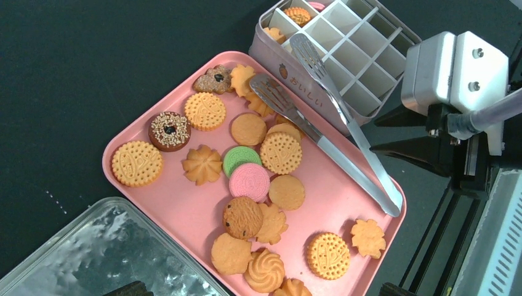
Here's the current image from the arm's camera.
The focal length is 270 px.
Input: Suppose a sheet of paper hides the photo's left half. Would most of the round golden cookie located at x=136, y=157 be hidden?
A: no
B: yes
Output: B
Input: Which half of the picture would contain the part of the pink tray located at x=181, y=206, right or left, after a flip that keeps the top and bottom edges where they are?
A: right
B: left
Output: A
